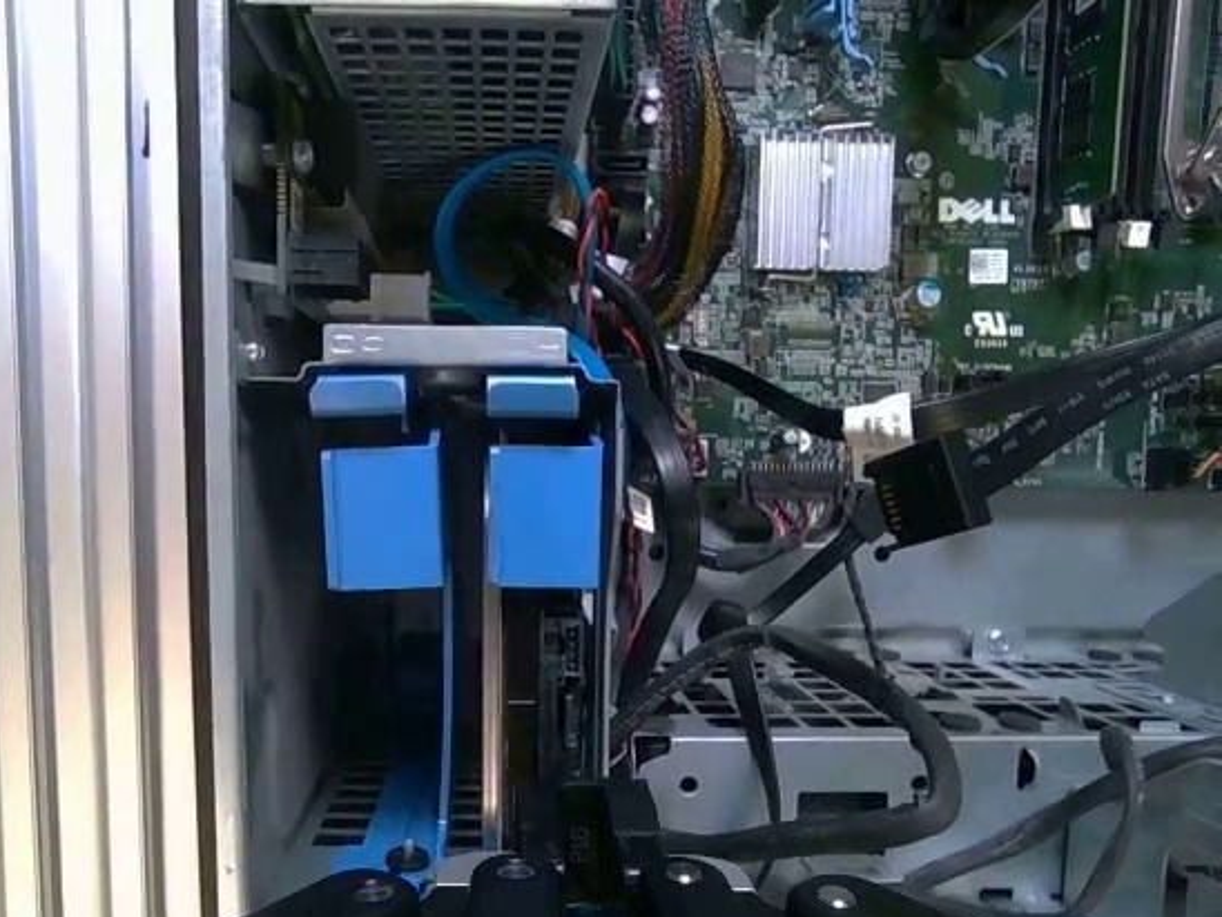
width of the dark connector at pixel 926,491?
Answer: The dark connector at pixel 926,491 has a width of 1.3 cm.
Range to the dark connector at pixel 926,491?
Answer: In camera coordinates, the dark connector at pixel 926,491 has a depth of 12.4 cm.
